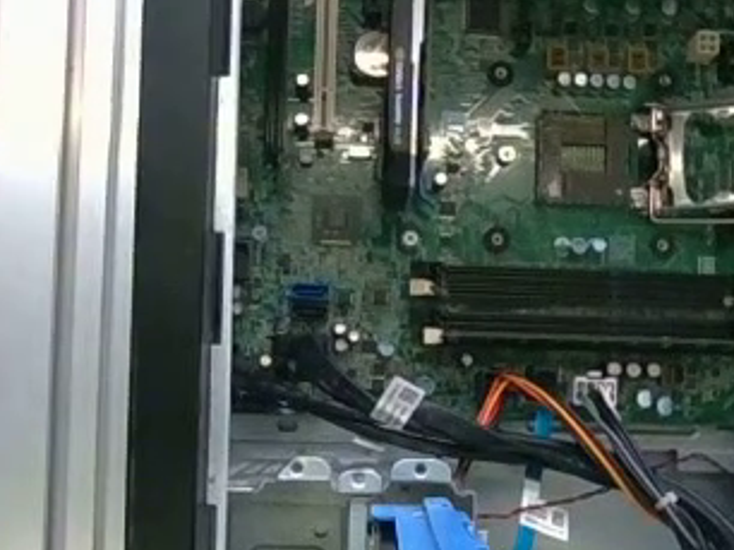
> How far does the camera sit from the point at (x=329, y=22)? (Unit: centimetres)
42.5 cm or so.
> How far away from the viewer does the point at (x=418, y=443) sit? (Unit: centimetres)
35.4 cm or so.
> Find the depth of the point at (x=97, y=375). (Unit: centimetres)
It's 43.4 cm away.
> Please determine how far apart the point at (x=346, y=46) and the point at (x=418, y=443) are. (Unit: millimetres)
I get 184 mm.
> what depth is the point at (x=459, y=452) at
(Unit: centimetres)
The point at (x=459, y=452) sits about 35.7 cm away.
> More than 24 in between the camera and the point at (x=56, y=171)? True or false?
False.
